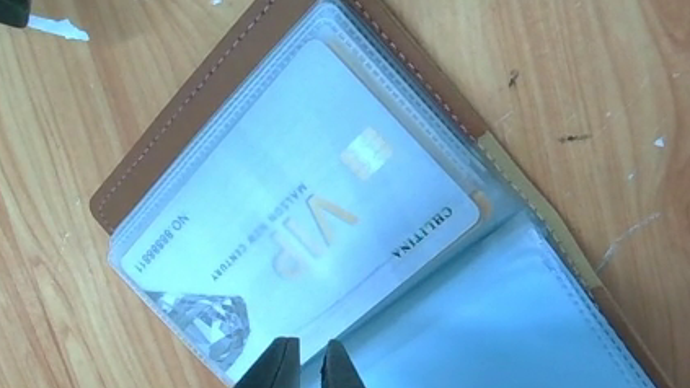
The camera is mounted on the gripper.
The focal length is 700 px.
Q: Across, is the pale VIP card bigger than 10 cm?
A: No
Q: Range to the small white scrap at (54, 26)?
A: 19.2 cm
